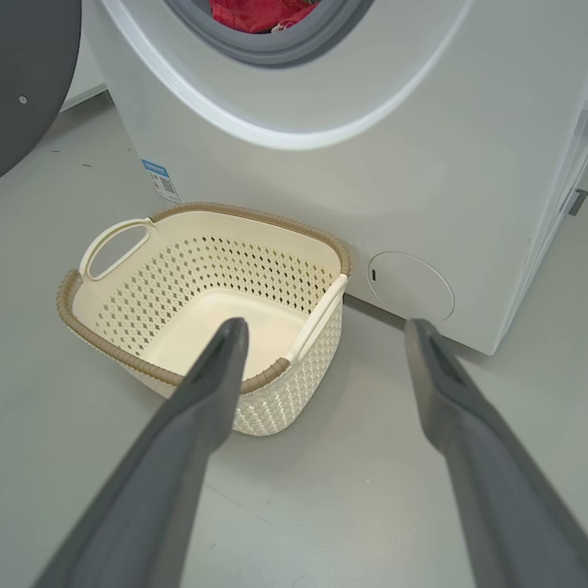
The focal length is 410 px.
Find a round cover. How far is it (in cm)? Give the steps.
Position in the image: (410, 287)
Edge pixels: (368, 267), (453, 309)
Apparent span = sqrt((453 - 368)**2 + (309 - 267)**2) = 95 px
Physical span ~ 11.0 cm
Distance from the camera = focal length * physical span / apparent span = 410 * 11.0 / 95 = 47.5 cm
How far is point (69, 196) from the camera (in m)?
0.88
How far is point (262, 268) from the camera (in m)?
0.54
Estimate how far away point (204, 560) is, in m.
0.38
